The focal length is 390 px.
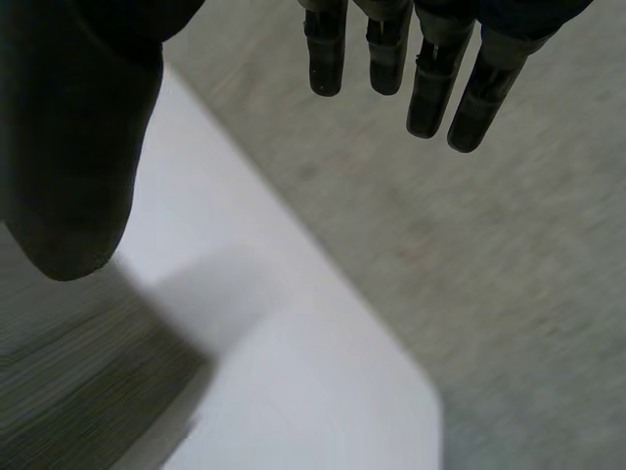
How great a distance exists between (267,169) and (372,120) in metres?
0.193

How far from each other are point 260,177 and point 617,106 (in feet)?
1.672

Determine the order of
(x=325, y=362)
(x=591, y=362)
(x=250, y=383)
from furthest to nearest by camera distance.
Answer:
(x=591, y=362) → (x=325, y=362) → (x=250, y=383)

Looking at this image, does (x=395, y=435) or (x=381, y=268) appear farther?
(x=381, y=268)

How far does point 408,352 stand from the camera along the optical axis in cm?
66.2

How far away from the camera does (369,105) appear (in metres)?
0.578

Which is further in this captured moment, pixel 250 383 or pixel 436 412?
pixel 436 412

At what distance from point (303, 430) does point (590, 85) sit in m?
0.535

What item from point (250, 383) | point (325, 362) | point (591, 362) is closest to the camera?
point (250, 383)

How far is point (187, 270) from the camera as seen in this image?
0.384 metres

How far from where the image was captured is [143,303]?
0.322 meters

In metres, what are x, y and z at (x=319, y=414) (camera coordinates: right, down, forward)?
(0.010, 0.190, 0.400)

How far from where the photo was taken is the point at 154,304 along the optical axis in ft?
1.081

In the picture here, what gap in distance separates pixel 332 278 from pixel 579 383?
410 mm

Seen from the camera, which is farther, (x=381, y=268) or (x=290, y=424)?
(x=381, y=268)

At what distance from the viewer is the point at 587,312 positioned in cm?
55.4

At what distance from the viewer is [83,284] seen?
0.292 m

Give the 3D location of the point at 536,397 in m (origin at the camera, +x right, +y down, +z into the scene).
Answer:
(0.363, 0.264, 0.611)

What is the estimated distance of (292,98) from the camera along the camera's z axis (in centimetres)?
61.4

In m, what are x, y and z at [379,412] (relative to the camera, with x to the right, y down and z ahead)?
(0.088, 0.229, 0.486)

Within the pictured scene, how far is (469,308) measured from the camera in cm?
60.9

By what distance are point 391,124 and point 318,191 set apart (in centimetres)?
15.7

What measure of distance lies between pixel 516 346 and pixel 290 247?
15.22 inches
